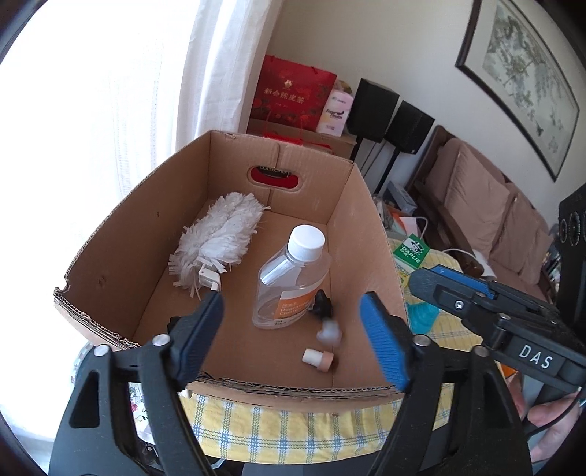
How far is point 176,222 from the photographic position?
287 mm

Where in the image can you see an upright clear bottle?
(289, 282)

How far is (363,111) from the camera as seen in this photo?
27.91 inches

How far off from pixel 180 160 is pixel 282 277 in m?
0.204

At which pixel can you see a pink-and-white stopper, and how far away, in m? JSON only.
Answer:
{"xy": [319, 357], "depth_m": 0.231}

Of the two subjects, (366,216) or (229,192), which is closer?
(366,216)

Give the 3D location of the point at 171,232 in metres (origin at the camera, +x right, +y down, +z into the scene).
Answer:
(-0.163, -0.004, 0.277)

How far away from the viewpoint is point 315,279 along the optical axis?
0.208 m

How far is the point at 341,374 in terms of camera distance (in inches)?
8.29

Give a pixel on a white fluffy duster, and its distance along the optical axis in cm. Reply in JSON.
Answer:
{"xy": [220, 234], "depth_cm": 26.5}

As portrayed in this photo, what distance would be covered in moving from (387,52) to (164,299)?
4.009ft

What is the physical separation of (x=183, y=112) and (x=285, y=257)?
327 millimetres

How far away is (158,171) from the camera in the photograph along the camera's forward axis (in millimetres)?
214

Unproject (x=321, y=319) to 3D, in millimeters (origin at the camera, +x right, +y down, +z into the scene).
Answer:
(40, 112, 284)

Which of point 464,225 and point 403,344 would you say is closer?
point 403,344

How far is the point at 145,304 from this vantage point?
0.737 feet

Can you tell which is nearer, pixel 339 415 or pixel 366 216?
pixel 339 415

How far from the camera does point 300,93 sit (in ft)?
1.884

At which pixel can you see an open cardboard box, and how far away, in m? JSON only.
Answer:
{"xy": [121, 264], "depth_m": 0.170}

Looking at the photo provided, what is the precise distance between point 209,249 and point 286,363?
157 millimetres

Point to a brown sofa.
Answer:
(494, 212)

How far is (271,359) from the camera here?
230 mm
